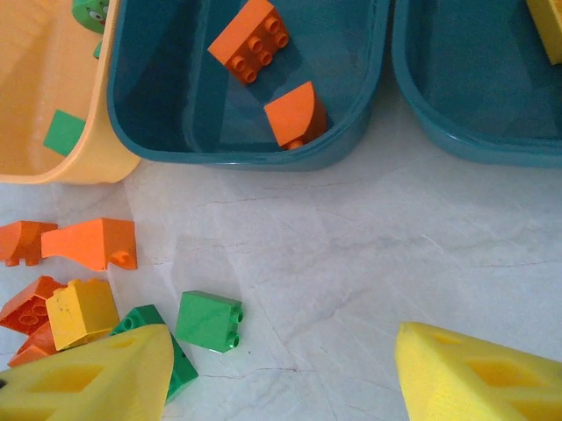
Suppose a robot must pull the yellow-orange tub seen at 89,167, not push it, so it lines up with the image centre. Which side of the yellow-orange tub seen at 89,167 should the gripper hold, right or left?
Right.
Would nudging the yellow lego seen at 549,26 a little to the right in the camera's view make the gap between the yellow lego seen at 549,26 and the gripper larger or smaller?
Larger.
